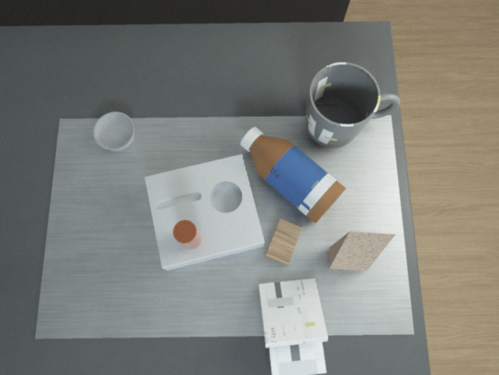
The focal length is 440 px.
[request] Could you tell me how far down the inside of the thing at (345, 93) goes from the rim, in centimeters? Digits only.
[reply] 8
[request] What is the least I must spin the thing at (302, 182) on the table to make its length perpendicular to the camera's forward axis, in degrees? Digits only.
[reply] 42
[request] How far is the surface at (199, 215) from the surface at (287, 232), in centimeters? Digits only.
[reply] 11
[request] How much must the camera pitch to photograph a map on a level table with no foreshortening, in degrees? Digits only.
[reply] 15
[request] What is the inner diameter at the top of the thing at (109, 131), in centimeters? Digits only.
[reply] 5
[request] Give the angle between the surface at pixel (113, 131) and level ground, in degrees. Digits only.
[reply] 0
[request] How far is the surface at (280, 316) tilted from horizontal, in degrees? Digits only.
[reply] 29
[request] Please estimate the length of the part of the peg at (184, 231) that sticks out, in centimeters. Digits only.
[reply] 5
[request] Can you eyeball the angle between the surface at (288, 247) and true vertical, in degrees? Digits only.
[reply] 90
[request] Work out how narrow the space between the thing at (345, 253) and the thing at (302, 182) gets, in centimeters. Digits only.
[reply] 3
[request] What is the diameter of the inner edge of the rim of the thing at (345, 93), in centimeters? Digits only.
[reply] 8
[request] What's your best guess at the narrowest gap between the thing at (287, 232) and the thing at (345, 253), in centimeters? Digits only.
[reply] 4
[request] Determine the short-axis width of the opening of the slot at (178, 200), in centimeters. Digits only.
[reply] 1
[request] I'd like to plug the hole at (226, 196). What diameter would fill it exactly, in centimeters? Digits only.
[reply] 4
